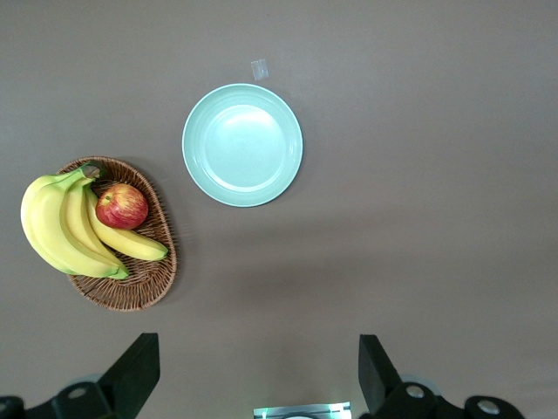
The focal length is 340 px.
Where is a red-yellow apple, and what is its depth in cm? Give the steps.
Pixel: (123, 205)
Endpoints: (101, 196), (144, 218)
Size in pixels = sqrt((144 - 101)^2 + (218 - 196)^2) = 48 px
True size ≈ 7.3 cm
Depth = focal length * true size / size in pixels = 340 * 7.3 / 48 = 51.7 cm
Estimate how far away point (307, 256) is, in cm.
60.5
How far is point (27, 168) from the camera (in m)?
0.59
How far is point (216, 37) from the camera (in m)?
0.54
